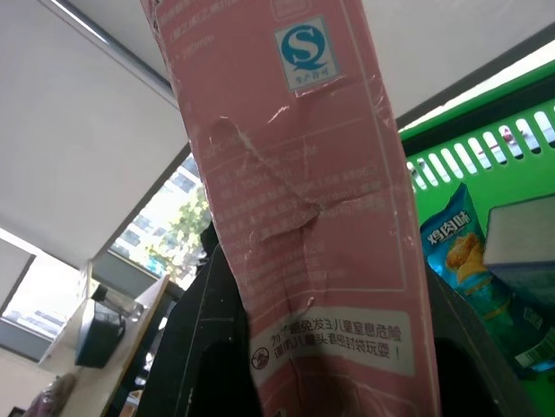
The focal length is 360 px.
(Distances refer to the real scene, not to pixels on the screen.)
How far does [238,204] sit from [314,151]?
17 mm

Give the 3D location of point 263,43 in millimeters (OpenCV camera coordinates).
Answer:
(-2, -29, 61)

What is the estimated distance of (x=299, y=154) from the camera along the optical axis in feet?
0.205

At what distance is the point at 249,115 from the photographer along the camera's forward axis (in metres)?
0.063

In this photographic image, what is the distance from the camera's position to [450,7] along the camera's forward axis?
0.523m

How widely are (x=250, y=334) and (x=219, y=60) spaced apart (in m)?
0.050

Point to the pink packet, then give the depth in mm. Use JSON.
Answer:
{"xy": [318, 216], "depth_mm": 65}

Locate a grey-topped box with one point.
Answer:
(526, 235)

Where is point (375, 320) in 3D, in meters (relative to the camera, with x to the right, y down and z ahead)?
(0.017, 0.020, 0.062)

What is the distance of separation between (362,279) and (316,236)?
1.1 centimetres

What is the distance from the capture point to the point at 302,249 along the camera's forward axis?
6.8 cm

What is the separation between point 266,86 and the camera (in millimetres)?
62

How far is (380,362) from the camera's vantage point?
0.206ft

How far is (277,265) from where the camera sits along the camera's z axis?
67 mm

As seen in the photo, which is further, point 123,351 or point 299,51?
point 123,351

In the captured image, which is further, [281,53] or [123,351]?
[123,351]

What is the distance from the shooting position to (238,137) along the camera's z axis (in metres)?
0.064
